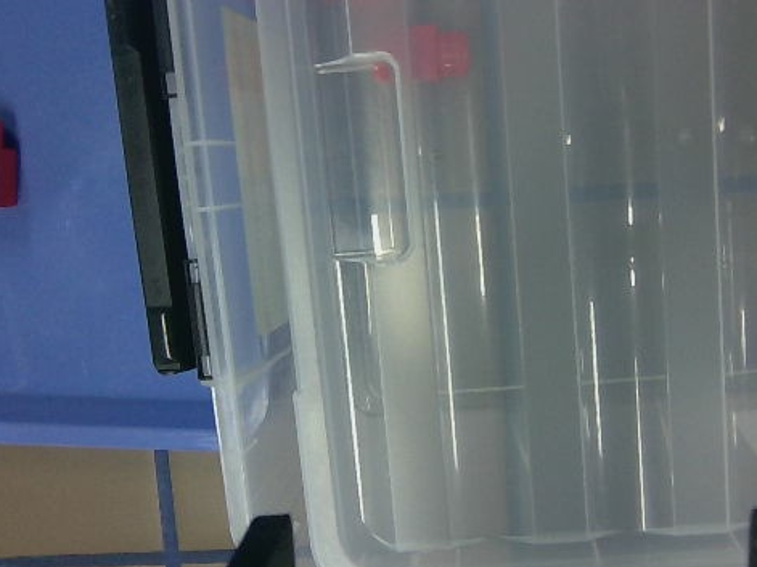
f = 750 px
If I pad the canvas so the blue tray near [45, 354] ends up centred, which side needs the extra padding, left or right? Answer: left
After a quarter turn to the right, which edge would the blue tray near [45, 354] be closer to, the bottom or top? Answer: top
